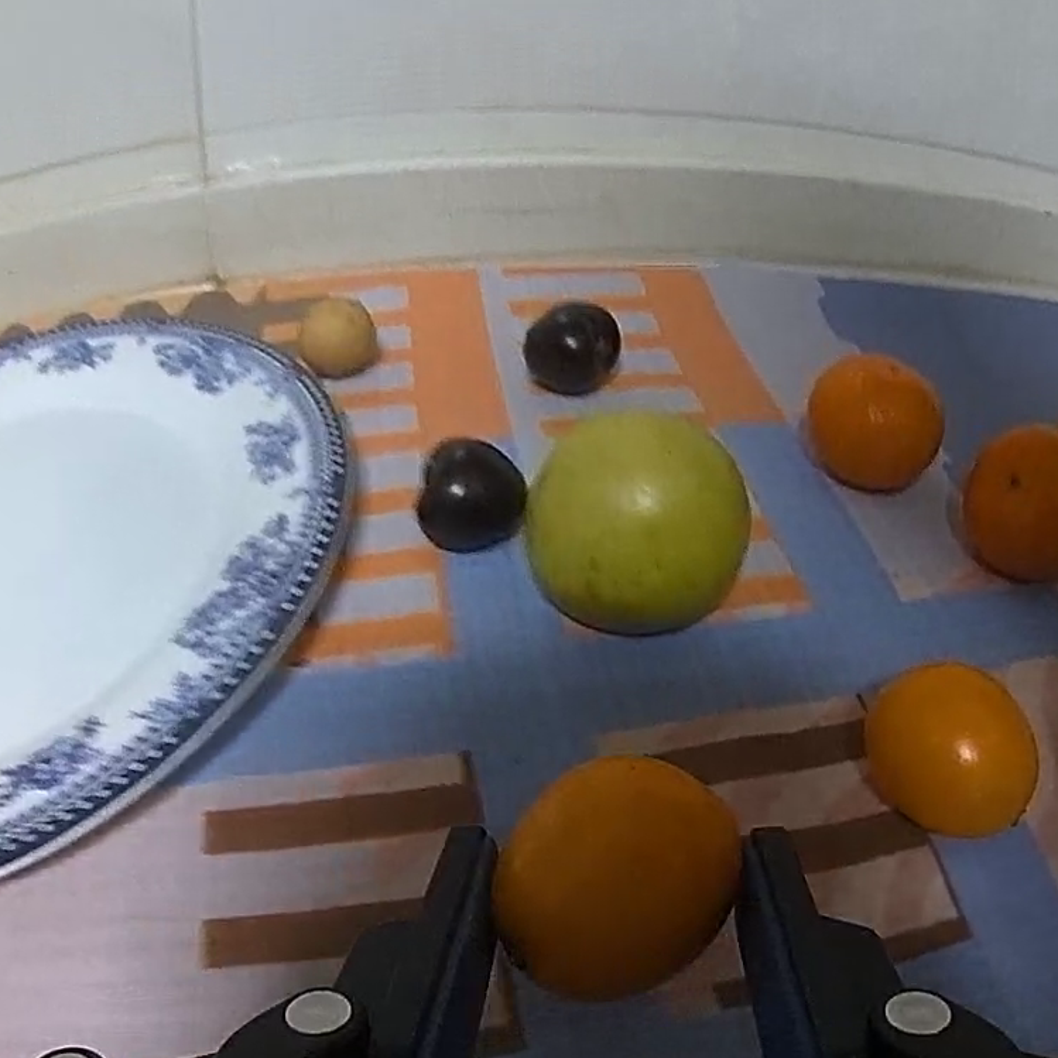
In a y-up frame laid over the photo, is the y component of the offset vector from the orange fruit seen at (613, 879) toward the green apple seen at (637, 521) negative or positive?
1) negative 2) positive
2)
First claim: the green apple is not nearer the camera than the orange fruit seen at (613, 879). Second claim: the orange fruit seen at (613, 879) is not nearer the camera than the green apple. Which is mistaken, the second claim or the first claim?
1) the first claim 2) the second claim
2)
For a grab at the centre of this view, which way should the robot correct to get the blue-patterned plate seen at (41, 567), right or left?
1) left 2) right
1)
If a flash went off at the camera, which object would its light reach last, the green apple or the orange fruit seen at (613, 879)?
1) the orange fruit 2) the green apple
2)
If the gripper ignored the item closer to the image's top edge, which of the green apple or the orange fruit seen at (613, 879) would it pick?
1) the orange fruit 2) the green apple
1)
